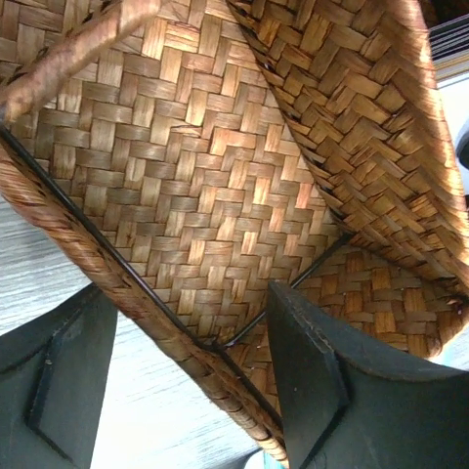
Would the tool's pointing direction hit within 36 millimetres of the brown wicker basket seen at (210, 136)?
Yes

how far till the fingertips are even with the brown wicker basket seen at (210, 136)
0.059 metres

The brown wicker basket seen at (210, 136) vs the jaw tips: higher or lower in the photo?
Higher

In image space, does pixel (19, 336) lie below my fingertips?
Yes

